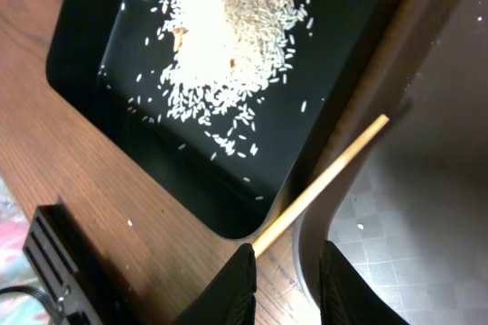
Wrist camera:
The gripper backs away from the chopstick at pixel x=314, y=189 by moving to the left.
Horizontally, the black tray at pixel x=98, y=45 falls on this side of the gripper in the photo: left
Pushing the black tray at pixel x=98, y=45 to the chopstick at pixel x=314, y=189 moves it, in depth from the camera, closer
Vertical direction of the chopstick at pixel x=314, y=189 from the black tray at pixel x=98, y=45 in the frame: down
